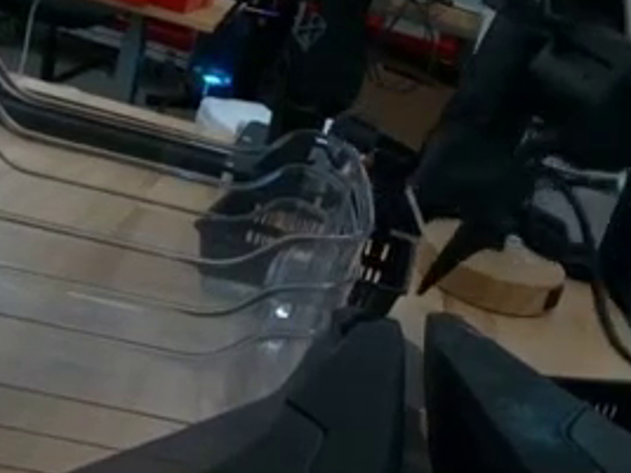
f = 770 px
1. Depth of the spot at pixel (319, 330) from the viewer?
37.5 centimetres
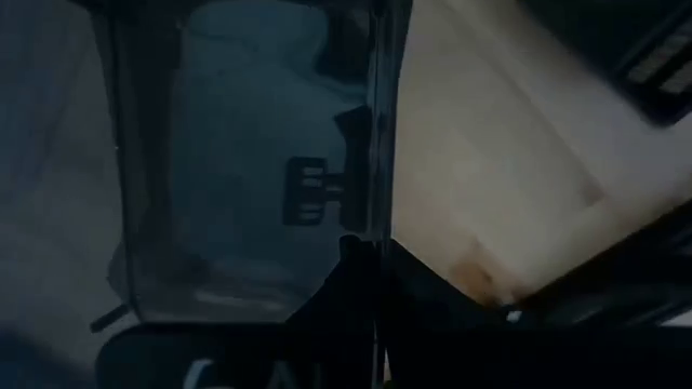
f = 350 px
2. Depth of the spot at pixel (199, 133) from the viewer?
22.4 centimetres
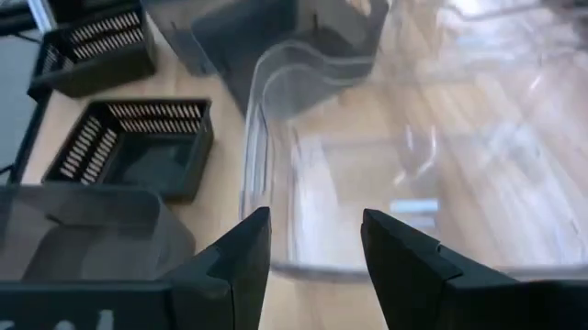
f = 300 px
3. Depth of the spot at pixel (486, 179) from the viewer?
28.7 centimetres
